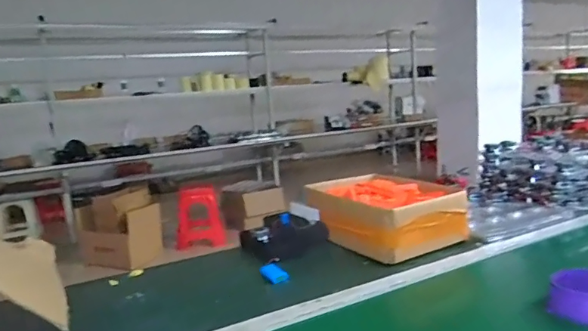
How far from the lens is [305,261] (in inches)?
44.53

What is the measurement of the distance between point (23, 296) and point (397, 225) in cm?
71.8

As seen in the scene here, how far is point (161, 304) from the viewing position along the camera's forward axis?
3.004 ft

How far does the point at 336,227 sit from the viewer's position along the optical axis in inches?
45.90

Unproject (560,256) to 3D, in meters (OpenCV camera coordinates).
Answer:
(0.831, 0.284, 1.450)

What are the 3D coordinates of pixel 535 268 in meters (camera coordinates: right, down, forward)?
(0.779, 0.333, 1.500)

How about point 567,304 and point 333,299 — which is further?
point 333,299

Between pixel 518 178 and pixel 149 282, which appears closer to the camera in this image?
pixel 149 282

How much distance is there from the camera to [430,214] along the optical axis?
104.1 centimetres

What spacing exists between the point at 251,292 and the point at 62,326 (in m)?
0.402

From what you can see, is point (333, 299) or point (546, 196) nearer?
point (333, 299)

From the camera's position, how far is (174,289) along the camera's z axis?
0.966 metres

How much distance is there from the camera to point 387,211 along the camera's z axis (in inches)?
40.10

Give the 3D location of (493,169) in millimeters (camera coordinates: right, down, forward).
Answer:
(667, 14, 1552)

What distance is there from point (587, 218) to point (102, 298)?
1230 millimetres

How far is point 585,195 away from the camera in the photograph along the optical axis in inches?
56.33

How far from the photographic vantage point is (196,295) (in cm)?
96.0

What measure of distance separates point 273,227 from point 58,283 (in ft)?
1.745

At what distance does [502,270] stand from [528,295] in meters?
0.113

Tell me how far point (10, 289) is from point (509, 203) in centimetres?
126.3

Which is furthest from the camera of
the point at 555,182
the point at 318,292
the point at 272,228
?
the point at 555,182

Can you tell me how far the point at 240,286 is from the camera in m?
1.026

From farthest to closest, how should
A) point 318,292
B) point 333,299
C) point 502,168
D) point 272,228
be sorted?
point 502,168, point 272,228, point 318,292, point 333,299
